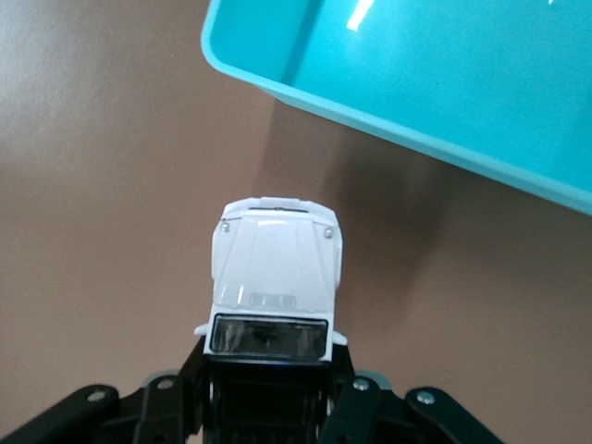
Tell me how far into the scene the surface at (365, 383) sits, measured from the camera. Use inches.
~4.5 in.
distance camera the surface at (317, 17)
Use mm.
~246 mm.
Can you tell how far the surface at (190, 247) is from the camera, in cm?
~28.2 cm.
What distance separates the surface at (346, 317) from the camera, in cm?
~26.5 cm.
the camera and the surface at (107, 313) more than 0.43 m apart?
No.
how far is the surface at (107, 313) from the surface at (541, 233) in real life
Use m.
~0.337 m.
